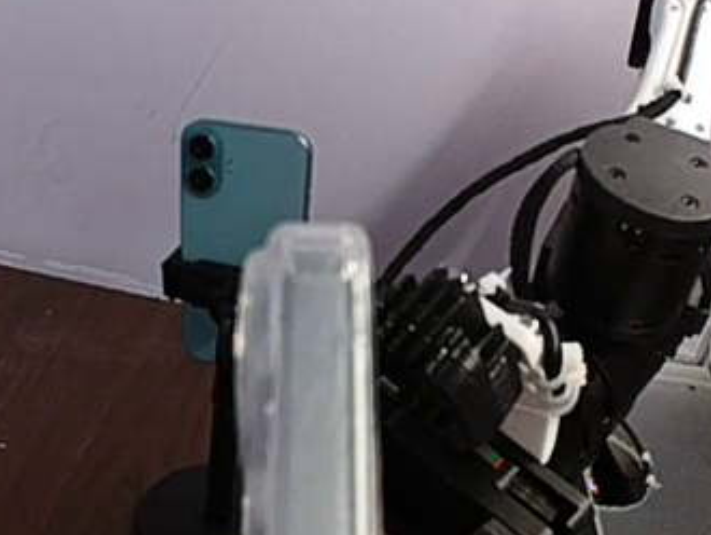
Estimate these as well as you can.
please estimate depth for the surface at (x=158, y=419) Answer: I'd say 0.569 m.
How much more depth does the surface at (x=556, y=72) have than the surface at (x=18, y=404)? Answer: I'd say 0.115 m.
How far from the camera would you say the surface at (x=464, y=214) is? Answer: Close to 0.729 m.
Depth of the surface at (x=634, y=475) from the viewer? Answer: That's 0.596 m.
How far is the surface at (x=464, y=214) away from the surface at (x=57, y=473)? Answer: Around 0.455 m.
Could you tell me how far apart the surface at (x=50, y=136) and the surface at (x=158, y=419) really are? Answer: 0.347 m or so.
